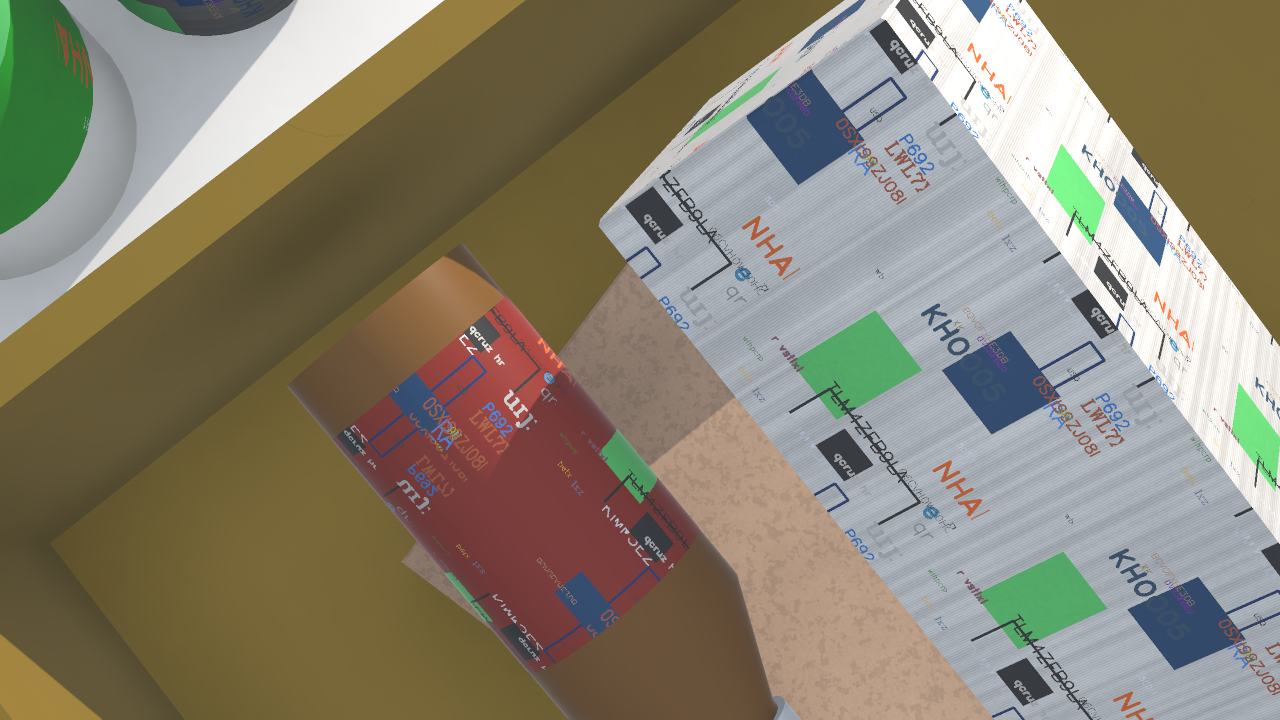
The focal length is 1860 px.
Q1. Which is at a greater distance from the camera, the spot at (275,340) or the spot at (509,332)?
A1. the spot at (275,340)

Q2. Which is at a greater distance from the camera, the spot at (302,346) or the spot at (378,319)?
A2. the spot at (302,346)

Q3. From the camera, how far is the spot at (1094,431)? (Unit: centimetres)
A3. 32.8 centimeters

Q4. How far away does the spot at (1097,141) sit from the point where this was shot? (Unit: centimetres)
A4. 35.8 centimeters

